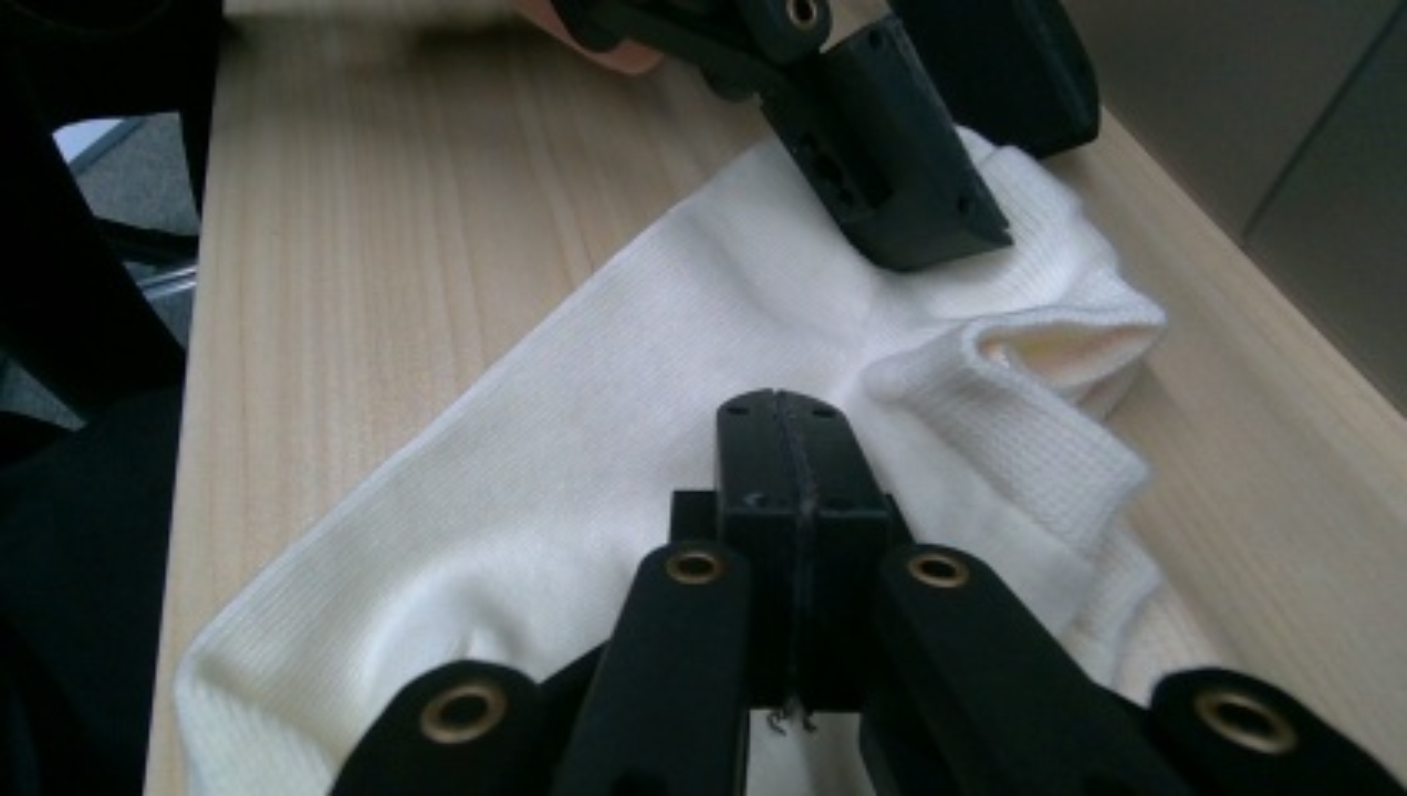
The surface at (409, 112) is 0.0 cm above the table.
